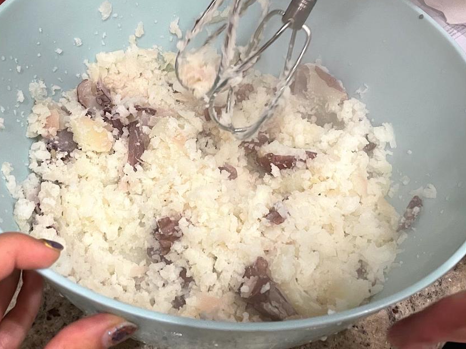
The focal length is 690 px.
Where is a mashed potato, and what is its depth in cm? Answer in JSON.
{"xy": [211, 195], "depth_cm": 35.8}
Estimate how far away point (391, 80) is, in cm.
38.7
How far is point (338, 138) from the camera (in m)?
0.388
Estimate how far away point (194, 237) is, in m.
0.347
